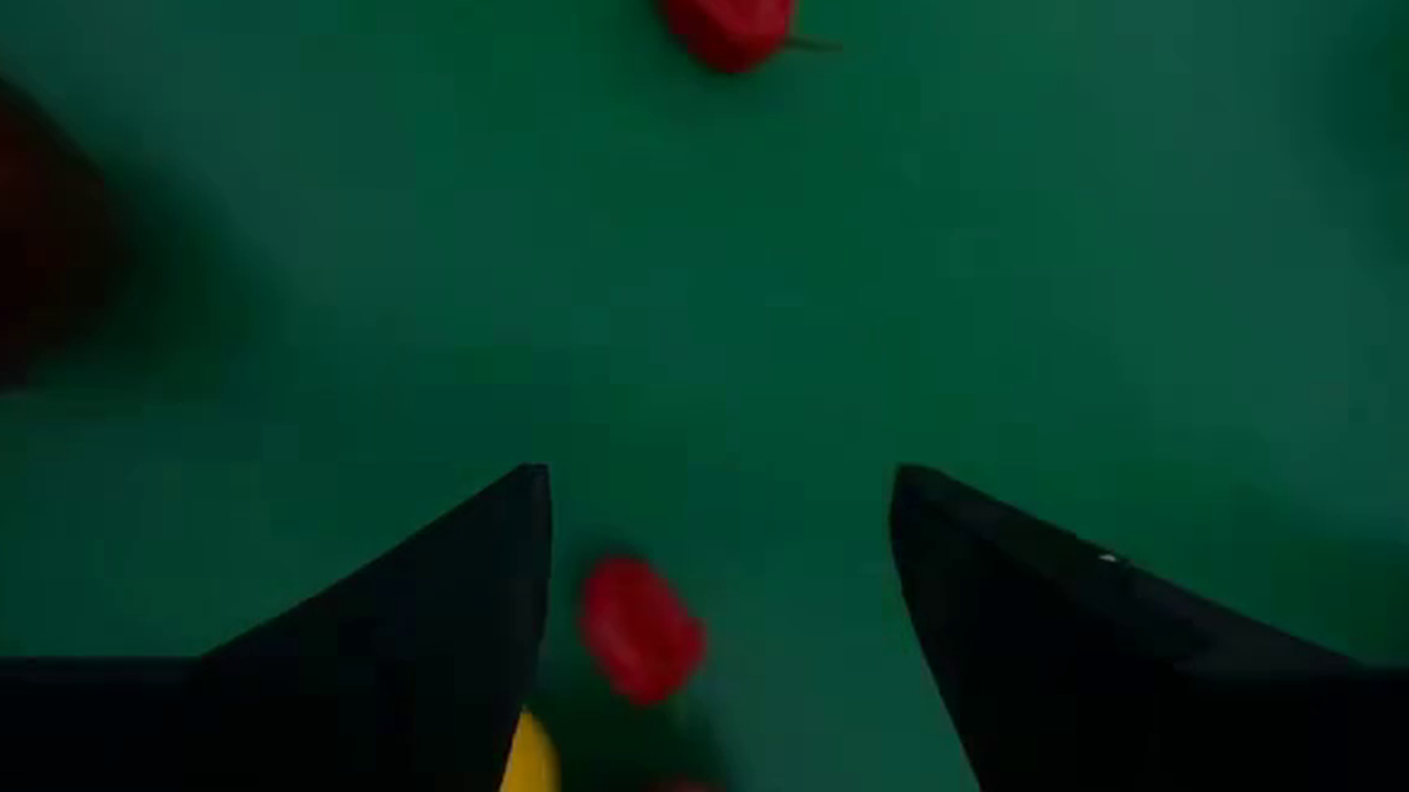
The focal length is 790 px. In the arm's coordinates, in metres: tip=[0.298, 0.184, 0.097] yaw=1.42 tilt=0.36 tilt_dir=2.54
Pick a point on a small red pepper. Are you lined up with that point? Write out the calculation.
Small red pepper: pixel (642, 628)
Going straight down, the gripper lands at: (631, 414)
Offset right in the picture: about -0.001 m
Offset up in the picture: about -0.048 m
Picture right, in the arm's axes = (cos(yaw), sin(yaw)) = (cos(1.42), sin(1.42)) = (0.150, 0.989)
Picture up, in the arm's axes = (-sin(yaw), cos(yaw)) = (-0.989, 0.150)
Move = offset right * picture right + offset up * picture up = -0.001 * (0.150, 0.989) + (-0.048) * (-0.989, 0.150) = (0.047, -0.008) m
Target = tip + move = (0.298, 0.184) + (0.047, -0.008) = (0.345, 0.176) m
Distance to move = sqrt(0.047^2 + (-0.008)^2) = 0.048 m
Lined up (within 0.02 m)? 0.048 >= 0.02, so no
